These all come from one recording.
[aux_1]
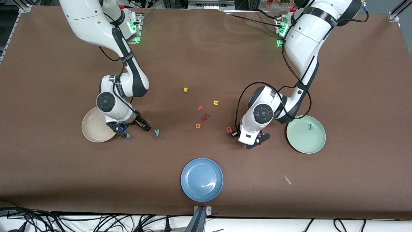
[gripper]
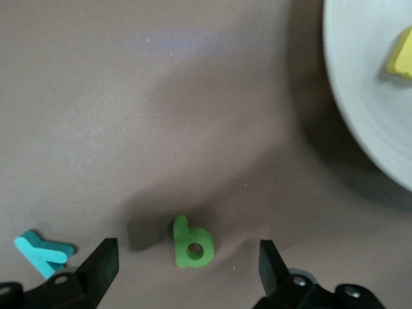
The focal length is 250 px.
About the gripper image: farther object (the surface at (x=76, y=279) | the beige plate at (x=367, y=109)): beige plate at (x=367, y=109)
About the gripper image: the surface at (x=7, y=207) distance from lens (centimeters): 15.4
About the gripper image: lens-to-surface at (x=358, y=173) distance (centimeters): 14.8
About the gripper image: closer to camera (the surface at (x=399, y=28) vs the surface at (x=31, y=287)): surface at (x=399, y=28)
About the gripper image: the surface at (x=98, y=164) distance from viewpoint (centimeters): 14.8
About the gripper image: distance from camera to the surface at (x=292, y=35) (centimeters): 13.1
